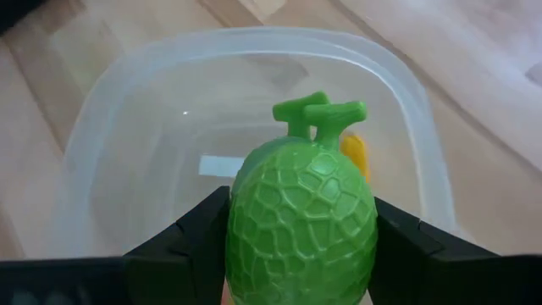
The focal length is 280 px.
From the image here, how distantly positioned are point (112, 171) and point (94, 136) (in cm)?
3.1

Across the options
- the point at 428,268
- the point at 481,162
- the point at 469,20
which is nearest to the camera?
the point at 428,268

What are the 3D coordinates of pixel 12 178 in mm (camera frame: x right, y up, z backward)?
(-184, -19, -193)

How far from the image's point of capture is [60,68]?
0.21 m

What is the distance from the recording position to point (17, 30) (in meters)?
0.23

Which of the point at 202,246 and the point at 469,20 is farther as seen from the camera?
the point at 469,20

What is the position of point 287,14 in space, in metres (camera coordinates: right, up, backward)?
(0.012, 0.095, -0.191)

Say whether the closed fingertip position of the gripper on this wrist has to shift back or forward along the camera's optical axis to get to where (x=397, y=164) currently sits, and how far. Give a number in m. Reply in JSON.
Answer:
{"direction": "forward", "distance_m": 0.046}

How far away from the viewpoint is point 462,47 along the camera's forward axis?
166 millimetres

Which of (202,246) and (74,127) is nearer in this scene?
(202,246)

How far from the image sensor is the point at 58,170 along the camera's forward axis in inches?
7.45

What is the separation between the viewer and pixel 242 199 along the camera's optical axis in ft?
0.26

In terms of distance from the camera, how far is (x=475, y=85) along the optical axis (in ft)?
0.52

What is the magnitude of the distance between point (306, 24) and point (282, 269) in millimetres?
165

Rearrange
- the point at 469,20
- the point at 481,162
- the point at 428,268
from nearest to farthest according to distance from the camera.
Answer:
the point at 428,268, the point at 481,162, the point at 469,20

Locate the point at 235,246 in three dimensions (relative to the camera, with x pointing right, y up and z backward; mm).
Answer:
(-10, -26, -77)

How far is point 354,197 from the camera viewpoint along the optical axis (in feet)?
0.25

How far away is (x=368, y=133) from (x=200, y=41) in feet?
0.43

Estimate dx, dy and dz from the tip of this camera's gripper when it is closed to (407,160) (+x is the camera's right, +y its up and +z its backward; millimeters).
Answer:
(67, 13, -46)

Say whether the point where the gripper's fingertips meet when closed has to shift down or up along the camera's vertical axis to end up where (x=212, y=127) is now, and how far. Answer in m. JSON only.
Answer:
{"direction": "up", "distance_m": 0.034}

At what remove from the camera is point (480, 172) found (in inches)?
5.81

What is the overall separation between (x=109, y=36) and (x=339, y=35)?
0.17 meters

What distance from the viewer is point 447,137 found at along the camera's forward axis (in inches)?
6.08

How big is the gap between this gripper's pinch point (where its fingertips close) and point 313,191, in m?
0.04

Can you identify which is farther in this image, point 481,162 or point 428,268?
point 481,162

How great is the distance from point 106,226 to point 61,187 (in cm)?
4.6
